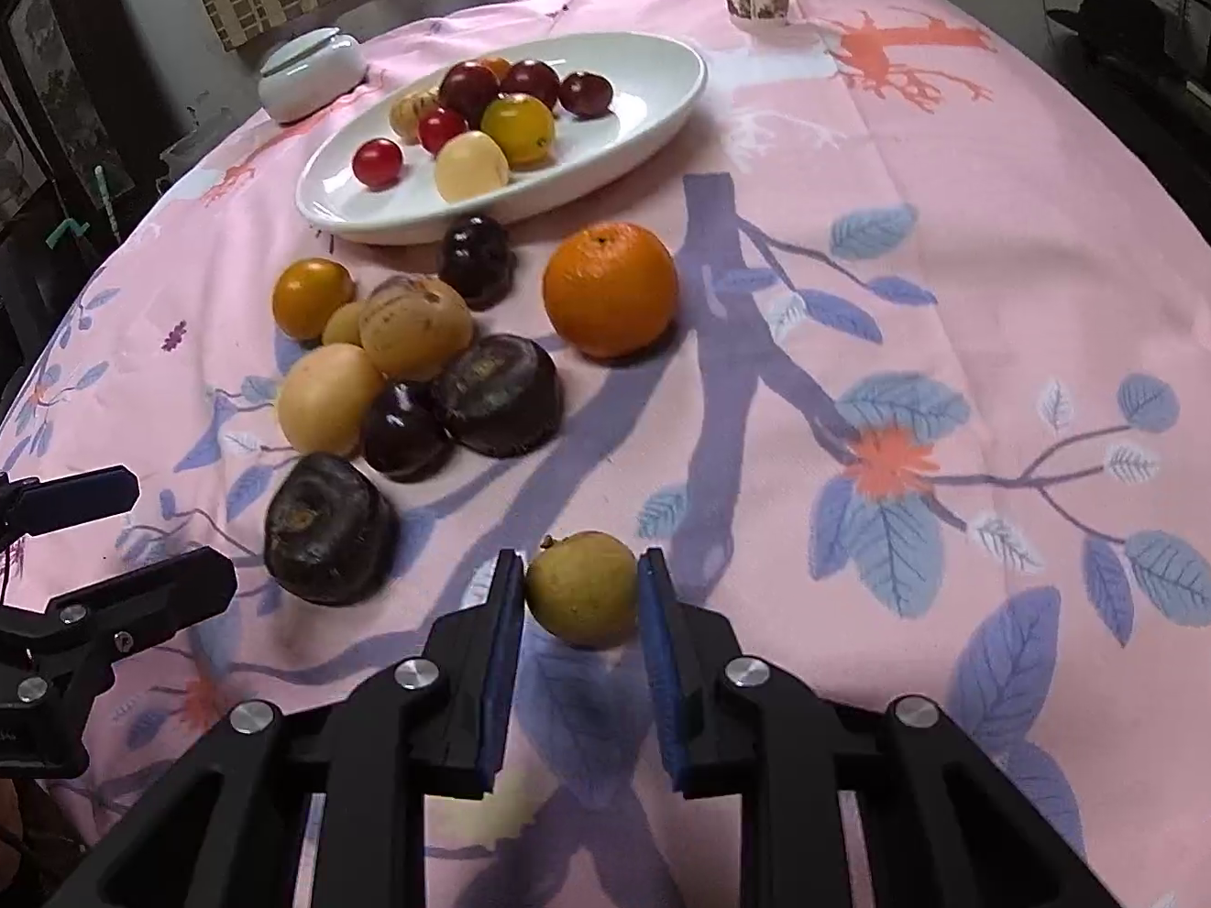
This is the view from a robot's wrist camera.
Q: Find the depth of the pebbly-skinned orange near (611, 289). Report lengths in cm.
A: 17.2 cm
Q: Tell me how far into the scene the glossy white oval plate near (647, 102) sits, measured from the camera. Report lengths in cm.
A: 29.8 cm
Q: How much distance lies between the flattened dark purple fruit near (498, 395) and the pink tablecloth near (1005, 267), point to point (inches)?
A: 7.8 in
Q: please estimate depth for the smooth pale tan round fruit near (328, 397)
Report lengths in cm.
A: 18.0 cm
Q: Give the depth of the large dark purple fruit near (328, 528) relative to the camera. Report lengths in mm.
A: 152 mm
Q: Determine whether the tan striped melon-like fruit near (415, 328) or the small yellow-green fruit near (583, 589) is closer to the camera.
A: the small yellow-green fruit
